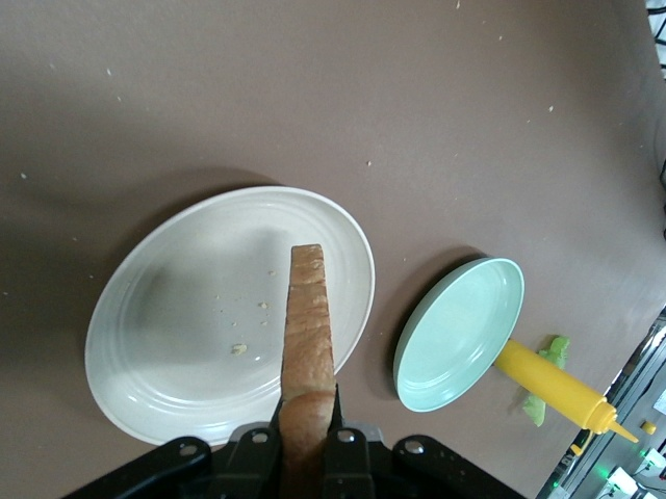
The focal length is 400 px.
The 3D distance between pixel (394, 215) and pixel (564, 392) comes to 363 millimetres.
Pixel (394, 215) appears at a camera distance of 343 millimetres.
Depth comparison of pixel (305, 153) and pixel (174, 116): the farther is pixel (305, 153).
